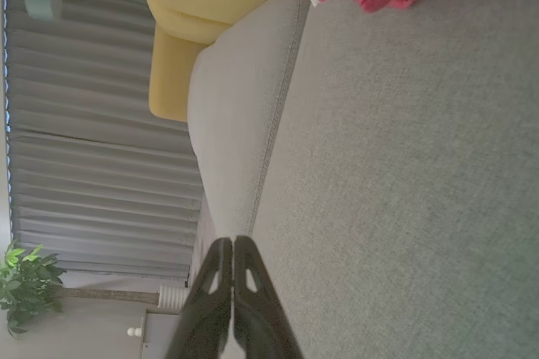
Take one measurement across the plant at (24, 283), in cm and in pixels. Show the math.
Real size ≈ 74.2 cm
Opposite edges: (22, 332), (26, 254)
Size in pixels = √((26 − 22)² + (332 − 254)²) = 78 px
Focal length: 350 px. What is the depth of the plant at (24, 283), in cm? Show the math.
Depth = focal length × real size / size in pixels = 350 × 74.2 / 78 = 332.9 cm
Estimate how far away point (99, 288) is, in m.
3.683
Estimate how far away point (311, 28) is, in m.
0.340
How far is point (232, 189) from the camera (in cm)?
67.4
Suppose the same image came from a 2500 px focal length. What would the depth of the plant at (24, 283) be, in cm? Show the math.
Depth = focal length × real size / size in pixels = 2500 × 74.2 / 78 = 2378.2 cm
